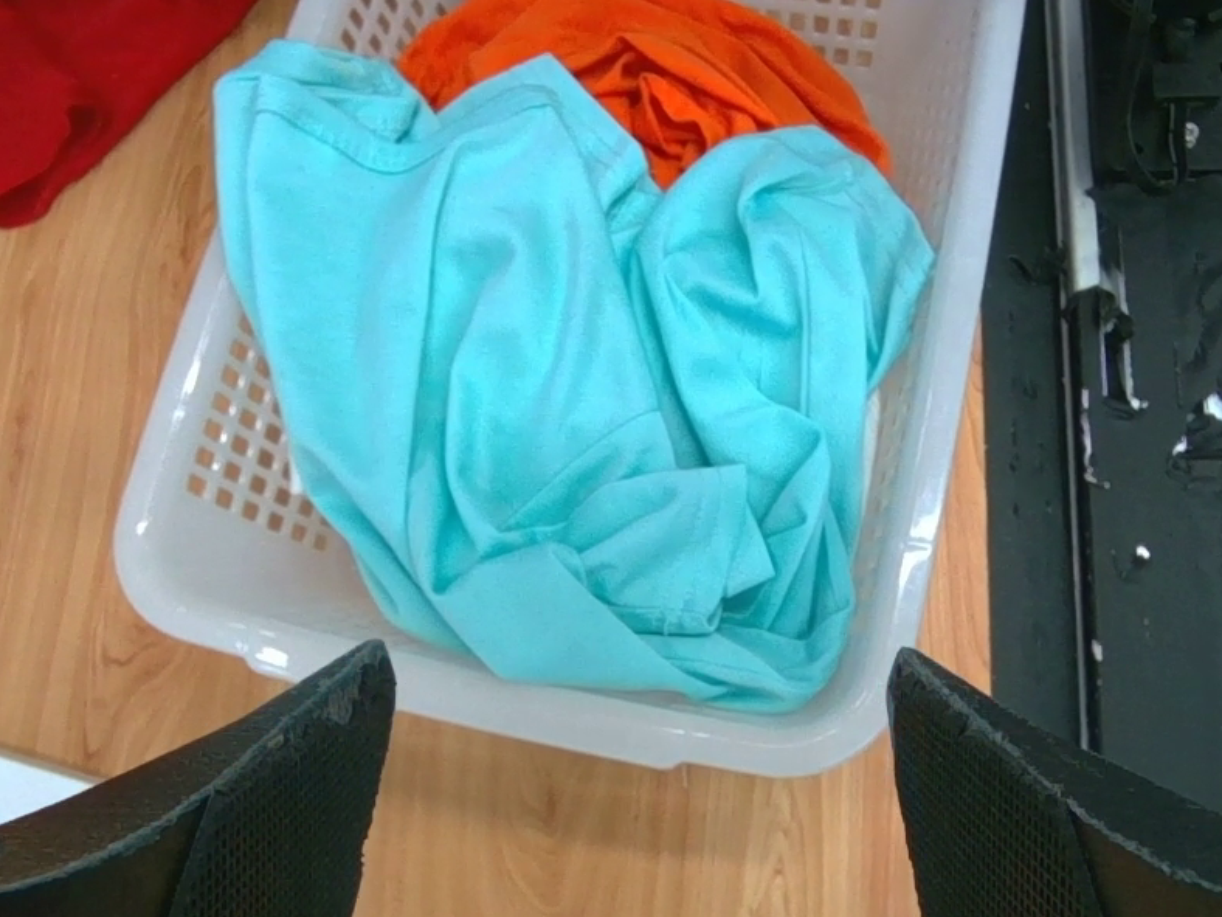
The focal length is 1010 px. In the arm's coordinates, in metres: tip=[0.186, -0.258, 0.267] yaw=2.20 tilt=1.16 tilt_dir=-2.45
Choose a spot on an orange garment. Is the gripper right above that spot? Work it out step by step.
Orange garment: at (687, 64)
Going straight down, the gripper lands at: (720, 757)
Offset right in the picture ≈ -0.011 m
Offset up in the picture ≈ 0.269 m
Picture right, in the arm's axes = (cos(yaw), sin(yaw)) = (cos(2.20), sin(2.20)) = (-0.589, 0.808)
Picture up, in the arm's axes = (-sin(yaw), cos(yaw)) = (-0.808, -0.589)
Move = offset right × picture right + offset up × picture up = -0.011 × (-0.589, 0.808) + 0.269 × (-0.808, -0.589) = (-0.211, -0.167) m
New position = tip + move = (0.186, -0.258) + (-0.211, -0.167) = (-0.025, -0.425) m
Length of the move = √((-0.211)² + (-0.167)²) = 0.269 m
Lined up (within 0.02 m)? 0.269 ≥ 0.02, so no
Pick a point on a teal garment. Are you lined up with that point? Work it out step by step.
Teal garment: at (577, 348)
Going straight down, the gripper lands at: (720, 757)
Offset right in the picture ≈ -0.044 m
Offset up in the picture ≈ 0.133 m
Picture right, in the arm's axes = (cos(yaw), sin(yaw)) = (cos(2.20), sin(2.20)) = (-0.589, 0.808)
Picture up, in the arm's axes = (-sin(yaw), cos(yaw)) = (-0.808, -0.589)
Move = offset right × picture right + offset up × picture up = -0.044 × (-0.589, 0.808) + 0.133 × (-0.808, -0.589) = (-0.082, -0.114) m
New position = tip + move = (0.186, -0.258) + (-0.082, -0.114) = (0.104, -0.372) m
Length of the move = √((-0.082)² + (-0.114)²) = 0.140 m
Lined up (within 0.02 m)? 0.140 ≥ 0.02, so no
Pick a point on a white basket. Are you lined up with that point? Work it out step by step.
White basket: at (239, 576)
Going straight down, the gripper lands at: (720, 757)
Offset right in the picture ≈ -0.174 m
Offset up in the picture ≈ 0.066 m
Picture right, in the arm's axes = (cos(yaw), sin(yaw)) = (cos(2.20), sin(2.20)) = (-0.589, 0.808)
Picture up, in the arm's axes = (-sin(yaw), cos(yaw)) = (-0.808, -0.589)
Move = offset right × picture right + offset up × picture up = -0.174 × (-0.589, 0.808) + 0.066 × (-0.808, -0.589) = (0.049, -0.179) m
New position = tip + move = (0.186, -0.258) + (0.049, -0.179) = (0.235, -0.437) m
Length of the move = √(0.049² + (-0.179)²) = 0.186 m
Lined up (within 0.02 m)? 0.186 ≥ 0.02, so no
